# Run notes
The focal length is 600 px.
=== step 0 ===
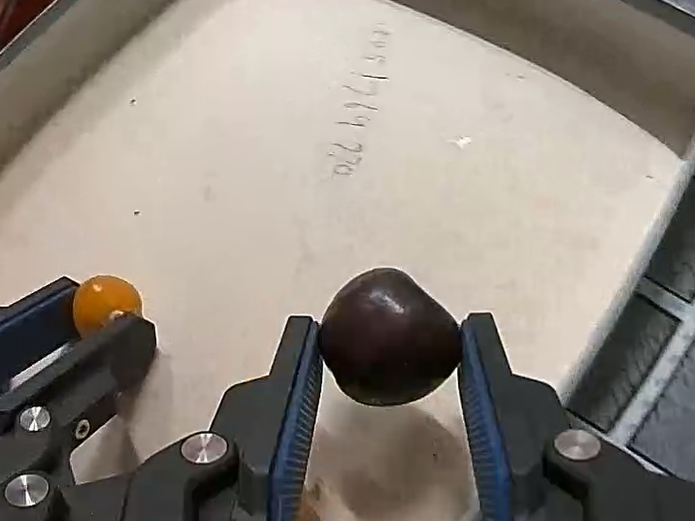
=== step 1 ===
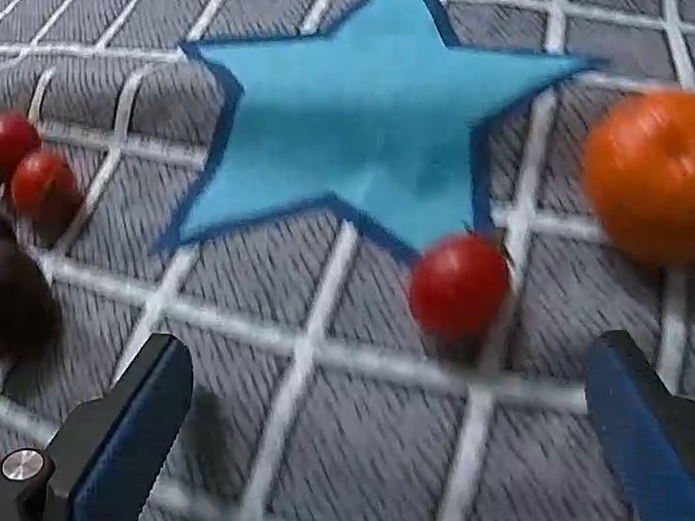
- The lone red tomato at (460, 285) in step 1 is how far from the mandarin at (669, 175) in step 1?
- 0.048 meters
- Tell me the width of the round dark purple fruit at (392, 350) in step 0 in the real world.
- 0.028 meters
